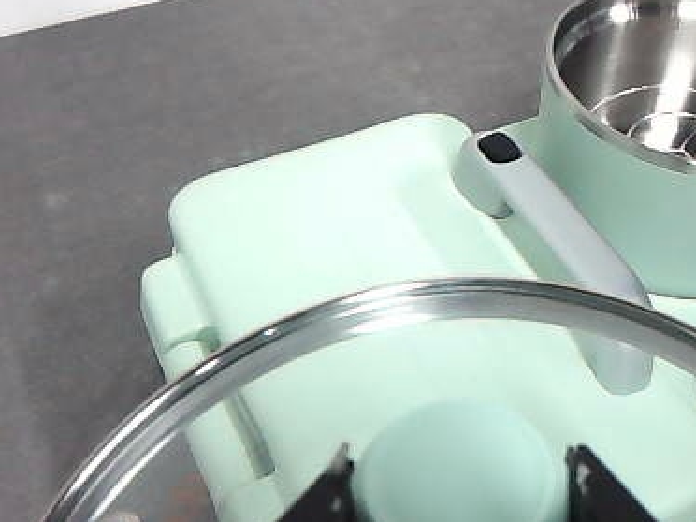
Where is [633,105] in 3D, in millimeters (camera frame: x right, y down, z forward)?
(161, -88, 466)

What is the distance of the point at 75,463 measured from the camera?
43.7 cm

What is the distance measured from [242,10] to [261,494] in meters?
0.482

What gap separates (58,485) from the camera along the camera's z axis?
42.9 centimetres

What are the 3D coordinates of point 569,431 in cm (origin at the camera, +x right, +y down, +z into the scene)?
(8.7, 6.8, 32.7)

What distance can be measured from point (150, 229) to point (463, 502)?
18.18 inches

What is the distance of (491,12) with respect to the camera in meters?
0.690

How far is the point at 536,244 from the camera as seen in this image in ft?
1.274

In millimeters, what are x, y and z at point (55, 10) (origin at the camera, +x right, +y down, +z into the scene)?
(-222, -192, 696)

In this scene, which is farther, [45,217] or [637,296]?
[45,217]

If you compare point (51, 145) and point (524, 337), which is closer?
point (524, 337)

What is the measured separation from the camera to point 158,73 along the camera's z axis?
65.6cm

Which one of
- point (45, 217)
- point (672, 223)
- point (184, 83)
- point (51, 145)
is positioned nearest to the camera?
point (672, 223)

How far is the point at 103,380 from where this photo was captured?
469 mm

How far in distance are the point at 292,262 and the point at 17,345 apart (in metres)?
0.182

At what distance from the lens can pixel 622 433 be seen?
0.325 meters

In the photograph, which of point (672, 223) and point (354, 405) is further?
point (672, 223)

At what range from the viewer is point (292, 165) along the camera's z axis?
446mm

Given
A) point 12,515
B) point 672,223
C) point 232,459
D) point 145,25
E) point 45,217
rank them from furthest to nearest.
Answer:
1. point 145,25
2. point 45,217
3. point 12,515
4. point 672,223
5. point 232,459

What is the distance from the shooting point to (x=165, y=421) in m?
0.178

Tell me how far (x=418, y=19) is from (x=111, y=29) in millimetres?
239

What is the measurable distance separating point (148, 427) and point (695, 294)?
31.1cm

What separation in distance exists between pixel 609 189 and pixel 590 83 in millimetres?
91
